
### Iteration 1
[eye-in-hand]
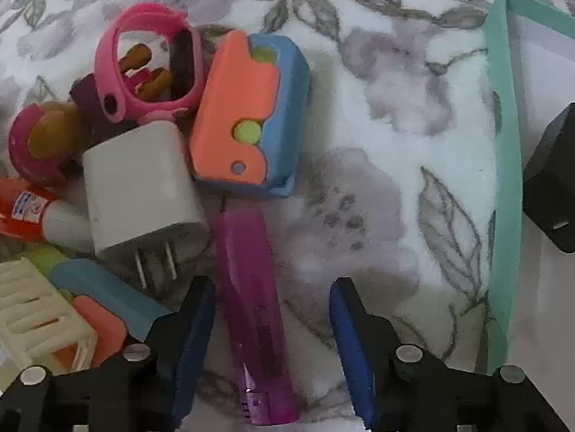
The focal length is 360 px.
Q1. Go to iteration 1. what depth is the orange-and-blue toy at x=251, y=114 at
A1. 0.131 m


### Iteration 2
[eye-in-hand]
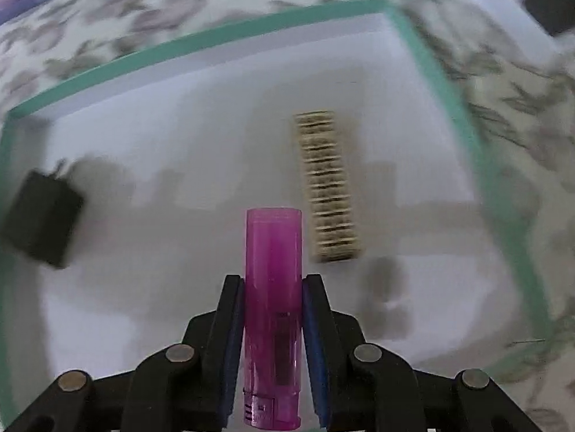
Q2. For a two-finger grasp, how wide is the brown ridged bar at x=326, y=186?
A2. 0.021 m

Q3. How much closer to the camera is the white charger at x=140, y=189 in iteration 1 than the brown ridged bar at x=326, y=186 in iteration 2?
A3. 0.057 m

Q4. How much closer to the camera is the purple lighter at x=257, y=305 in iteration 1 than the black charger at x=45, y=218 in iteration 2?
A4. 0.056 m

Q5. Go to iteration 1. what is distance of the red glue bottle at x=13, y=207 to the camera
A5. 0.128 m

